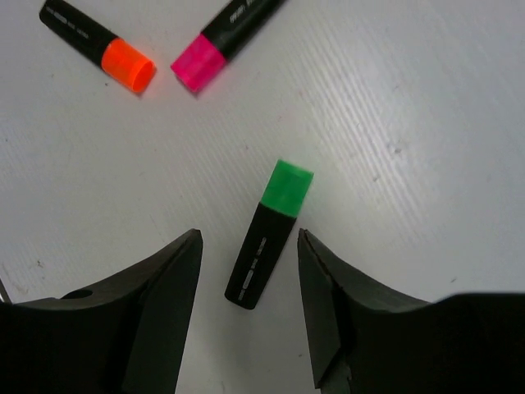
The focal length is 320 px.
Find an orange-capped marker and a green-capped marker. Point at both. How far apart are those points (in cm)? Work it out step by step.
Orange-capped marker: pixel (101, 45), depth ≈ 23.3 cm
Green-capped marker: pixel (277, 209), depth ≈ 21.3 cm
Difference across the image ≈ 17.5 cm
Depth difference = 23.3 - 21.3 = 2.0 cm
Total distance = sqrt(difference across the image^2 + depth difference^2) = sqrt(17.5^2 + 2.0^2) = 17.6 cm
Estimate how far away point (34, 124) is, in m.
0.265
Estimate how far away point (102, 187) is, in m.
0.255
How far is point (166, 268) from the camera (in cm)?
9.7
